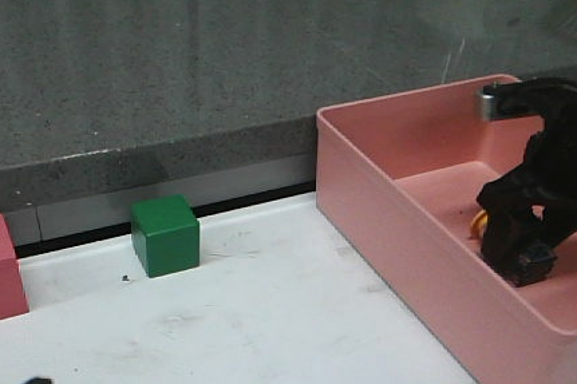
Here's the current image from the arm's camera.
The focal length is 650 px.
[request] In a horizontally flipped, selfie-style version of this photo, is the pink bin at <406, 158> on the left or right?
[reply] left
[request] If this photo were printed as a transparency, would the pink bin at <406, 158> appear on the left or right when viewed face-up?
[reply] right
